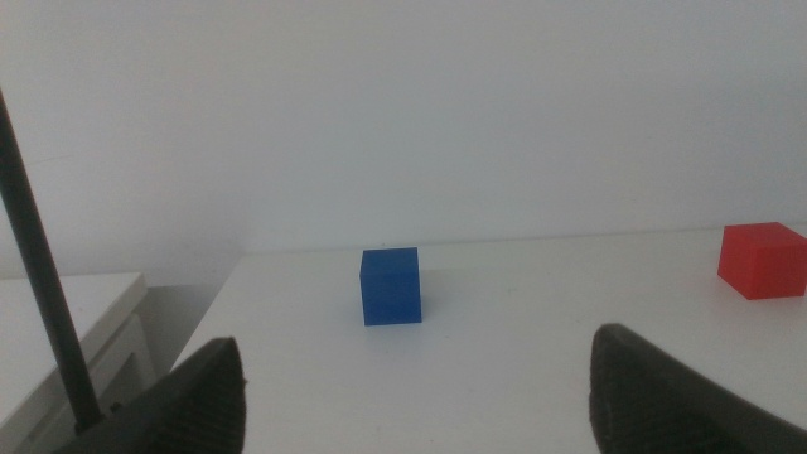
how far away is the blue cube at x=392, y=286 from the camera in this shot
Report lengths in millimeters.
494 millimeters.

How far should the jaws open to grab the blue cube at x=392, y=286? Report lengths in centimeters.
5.1 centimeters.

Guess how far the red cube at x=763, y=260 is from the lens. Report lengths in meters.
0.482 meters.

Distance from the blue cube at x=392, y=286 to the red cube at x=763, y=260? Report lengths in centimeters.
31.2 centimeters.

